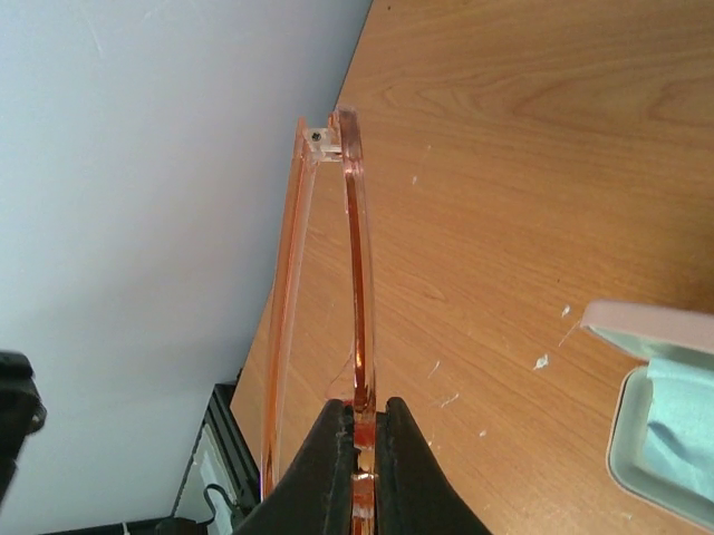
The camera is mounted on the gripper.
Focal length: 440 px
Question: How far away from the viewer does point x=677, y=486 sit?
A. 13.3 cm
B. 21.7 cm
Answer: B

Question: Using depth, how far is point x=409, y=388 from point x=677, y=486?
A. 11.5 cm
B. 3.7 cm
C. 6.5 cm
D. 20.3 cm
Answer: D

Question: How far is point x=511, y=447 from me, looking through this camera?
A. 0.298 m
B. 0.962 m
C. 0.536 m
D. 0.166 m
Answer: A

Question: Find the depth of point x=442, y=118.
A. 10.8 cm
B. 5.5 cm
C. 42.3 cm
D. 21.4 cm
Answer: C

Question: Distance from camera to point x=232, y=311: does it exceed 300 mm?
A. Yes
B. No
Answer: A

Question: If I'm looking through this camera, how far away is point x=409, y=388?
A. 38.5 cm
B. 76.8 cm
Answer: A

